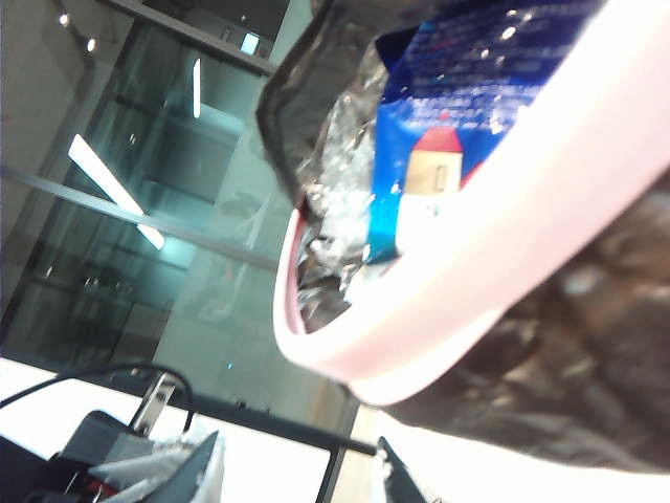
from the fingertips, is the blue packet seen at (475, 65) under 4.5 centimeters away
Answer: No
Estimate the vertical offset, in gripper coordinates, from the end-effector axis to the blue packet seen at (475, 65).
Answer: 5.9 centimeters up
